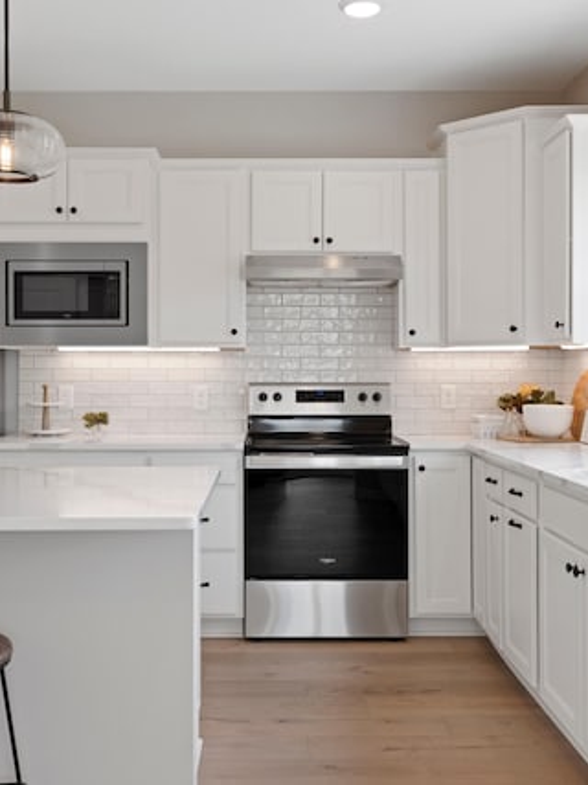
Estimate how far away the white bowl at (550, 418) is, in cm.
395.9
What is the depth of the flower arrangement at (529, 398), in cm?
416.4
